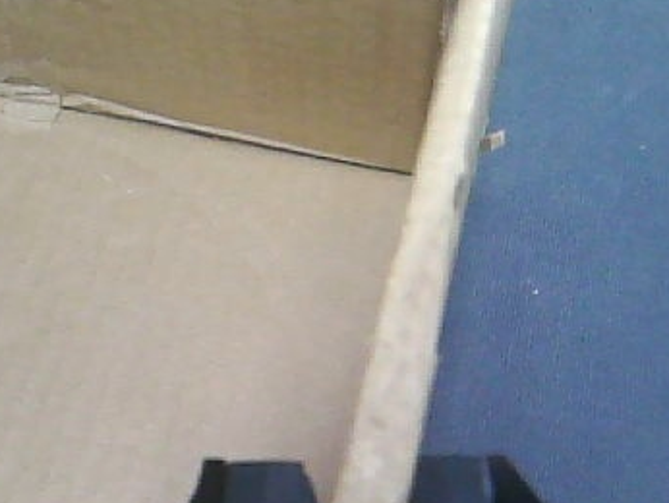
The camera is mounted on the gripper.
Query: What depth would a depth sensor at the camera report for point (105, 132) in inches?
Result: 13.4 inches
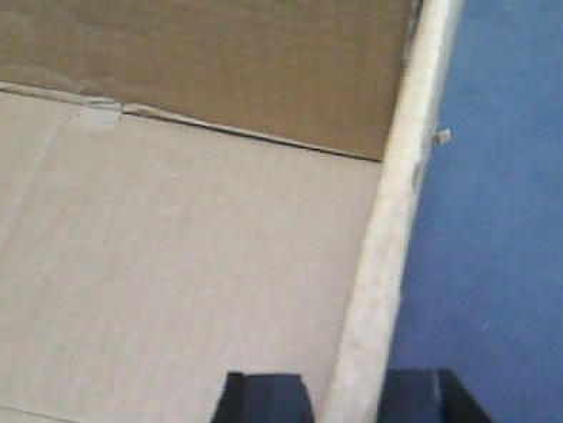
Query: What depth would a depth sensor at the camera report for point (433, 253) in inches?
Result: 16.6 inches
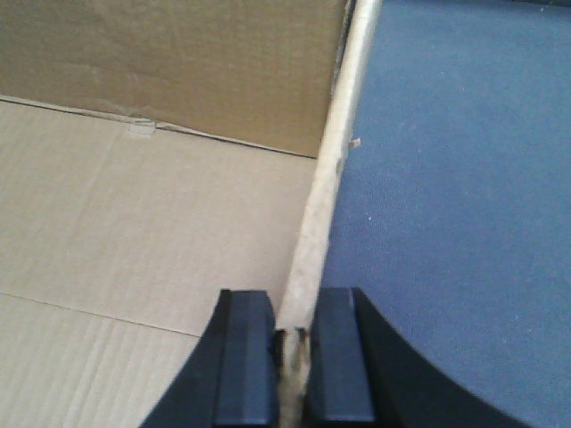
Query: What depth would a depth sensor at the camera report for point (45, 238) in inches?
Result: 11.9 inches
